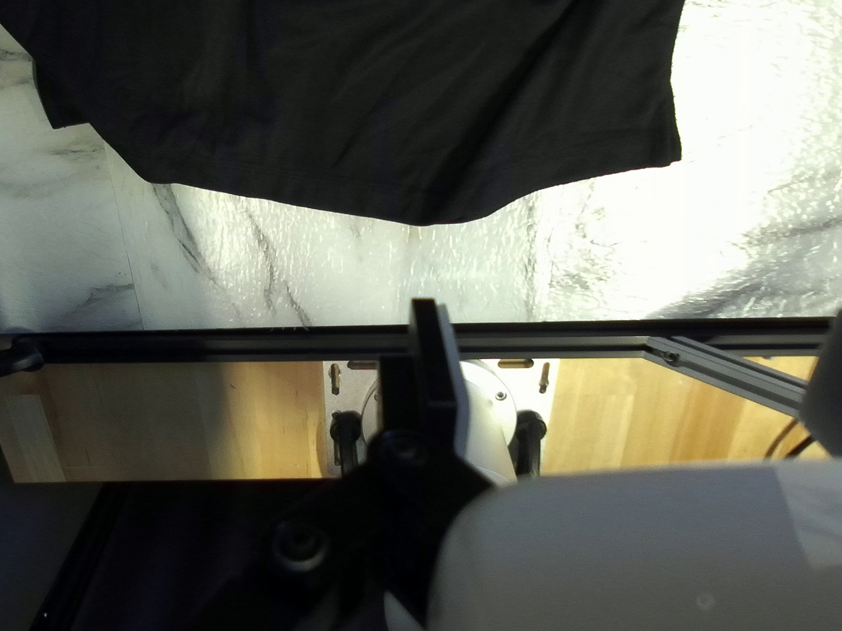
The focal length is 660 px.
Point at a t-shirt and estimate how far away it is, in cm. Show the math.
Position in the image: (394, 103)
Edges: (50, 105), (673, 105)
Size in the image = 673 - 50 = 623 px
Real size: about 39.2 cm
Depth = focal length * real size / size in the image = 660 * 39.2 / 623 = 41.5 cm
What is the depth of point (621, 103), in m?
0.414
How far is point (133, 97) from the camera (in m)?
0.406
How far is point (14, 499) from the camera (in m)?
0.655
